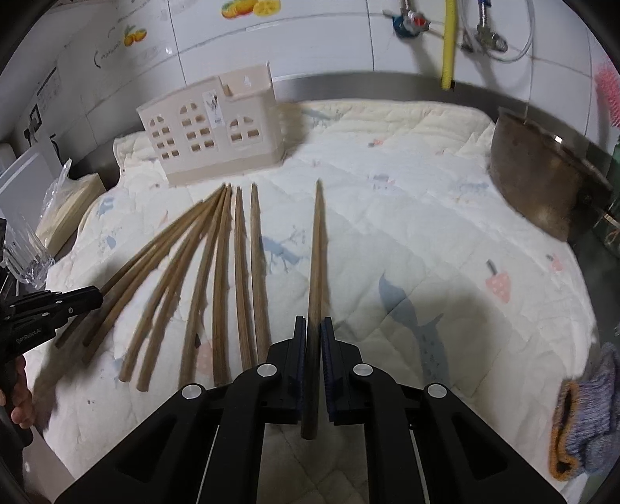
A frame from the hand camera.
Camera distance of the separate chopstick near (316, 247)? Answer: 18.1 centimeters
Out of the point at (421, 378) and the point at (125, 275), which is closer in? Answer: the point at (421, 378)
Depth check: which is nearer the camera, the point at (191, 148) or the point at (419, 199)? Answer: the point at (419, 199)
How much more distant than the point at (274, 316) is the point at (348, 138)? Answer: 18.8 centimeters
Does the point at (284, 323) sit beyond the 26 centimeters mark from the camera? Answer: no
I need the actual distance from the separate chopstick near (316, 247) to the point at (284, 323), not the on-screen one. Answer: 6.4 centimeters
